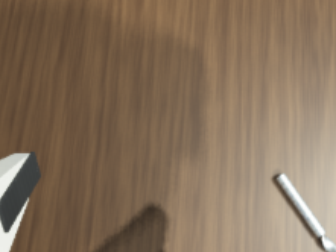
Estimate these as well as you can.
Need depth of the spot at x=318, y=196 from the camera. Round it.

18 cm

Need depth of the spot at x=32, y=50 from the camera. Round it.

19 cm

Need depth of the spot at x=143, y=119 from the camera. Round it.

18 cm

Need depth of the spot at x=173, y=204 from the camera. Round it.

17 cm

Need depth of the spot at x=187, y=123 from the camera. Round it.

18 cm

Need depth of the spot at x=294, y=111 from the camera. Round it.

18 cm

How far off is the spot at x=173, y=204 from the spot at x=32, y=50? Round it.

7 cm

